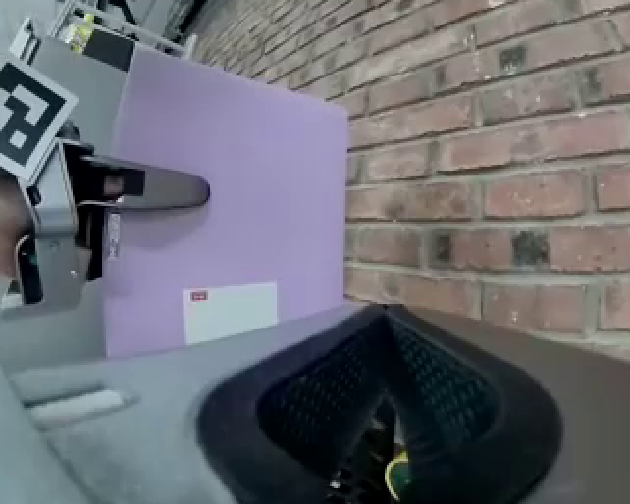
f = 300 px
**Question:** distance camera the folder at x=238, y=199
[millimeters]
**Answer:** 282 millimeters

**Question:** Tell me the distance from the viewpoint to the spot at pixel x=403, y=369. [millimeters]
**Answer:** 104 millimeters

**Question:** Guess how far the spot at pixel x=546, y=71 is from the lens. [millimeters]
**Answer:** 226 millimeters

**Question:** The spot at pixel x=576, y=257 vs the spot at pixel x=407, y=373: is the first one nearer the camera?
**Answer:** No

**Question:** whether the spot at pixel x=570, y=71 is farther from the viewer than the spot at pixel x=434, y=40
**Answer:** No

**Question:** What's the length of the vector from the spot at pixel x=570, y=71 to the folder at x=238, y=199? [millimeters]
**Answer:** 385 millimeters

